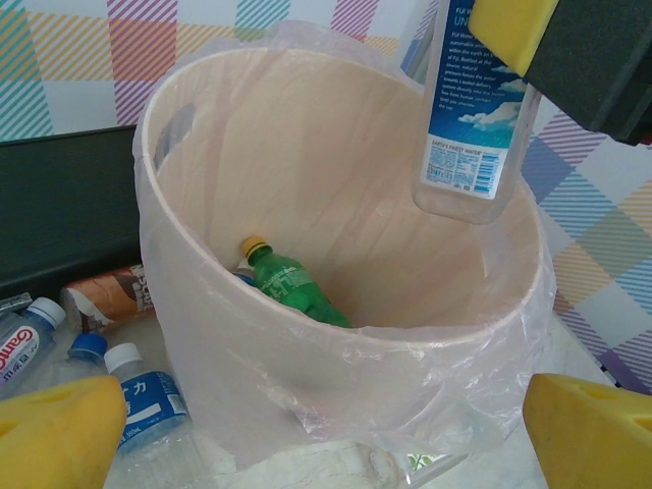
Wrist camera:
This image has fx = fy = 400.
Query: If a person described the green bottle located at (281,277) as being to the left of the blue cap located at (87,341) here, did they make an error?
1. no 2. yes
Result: 2
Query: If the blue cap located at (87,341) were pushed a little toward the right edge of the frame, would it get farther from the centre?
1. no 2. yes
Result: 1
